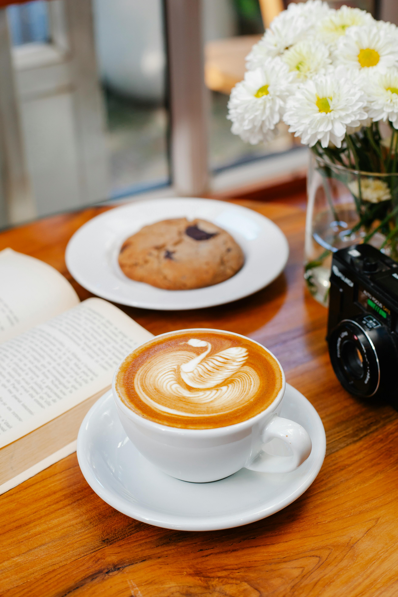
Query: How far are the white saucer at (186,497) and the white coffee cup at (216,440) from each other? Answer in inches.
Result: roughly 2.0 in
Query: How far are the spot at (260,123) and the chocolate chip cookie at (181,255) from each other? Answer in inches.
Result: roughly 5.7 in
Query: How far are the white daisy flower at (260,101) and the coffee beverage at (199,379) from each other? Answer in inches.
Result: roughly 8.7 in
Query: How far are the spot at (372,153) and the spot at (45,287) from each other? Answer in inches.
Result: roughly 11.4 in
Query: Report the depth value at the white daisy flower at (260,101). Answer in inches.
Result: roughly 23.3 in
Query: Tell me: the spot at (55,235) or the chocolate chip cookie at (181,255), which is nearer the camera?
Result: the chocolate chip cookie at (181,255)
